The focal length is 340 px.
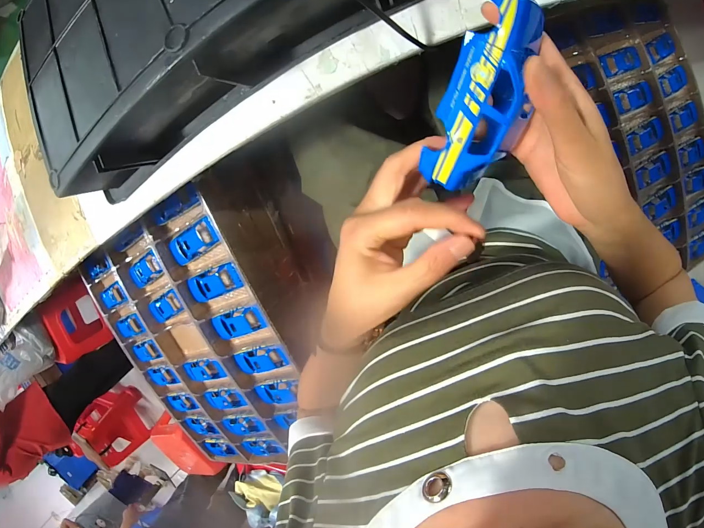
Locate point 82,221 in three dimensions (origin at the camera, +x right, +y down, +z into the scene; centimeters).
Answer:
(-37.1, -5.1, 35.5)

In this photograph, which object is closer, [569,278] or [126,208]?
[569,278]

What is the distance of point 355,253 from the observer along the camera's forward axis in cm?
20.6

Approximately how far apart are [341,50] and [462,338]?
0.23m

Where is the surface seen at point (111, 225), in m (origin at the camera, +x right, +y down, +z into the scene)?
(-0.303, -0.043, 0.346)

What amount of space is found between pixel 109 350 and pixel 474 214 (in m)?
1.64

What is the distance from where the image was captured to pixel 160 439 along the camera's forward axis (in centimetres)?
114.9

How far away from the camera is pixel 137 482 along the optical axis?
214.0 centimetres

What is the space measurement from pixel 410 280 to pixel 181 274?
48.9 centimetres

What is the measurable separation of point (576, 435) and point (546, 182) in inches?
5.90

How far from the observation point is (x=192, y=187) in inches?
18.17

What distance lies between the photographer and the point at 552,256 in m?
0.33

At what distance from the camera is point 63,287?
134.1 cm

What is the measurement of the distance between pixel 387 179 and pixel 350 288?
7.4 centimetres

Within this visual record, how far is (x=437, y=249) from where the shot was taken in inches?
7.50

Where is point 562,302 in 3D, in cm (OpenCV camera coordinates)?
(13.8, 2.8, 18.9)

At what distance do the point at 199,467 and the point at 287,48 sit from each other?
1668mm

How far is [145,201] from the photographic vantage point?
31.7 cm

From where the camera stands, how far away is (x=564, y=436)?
13.5 cm
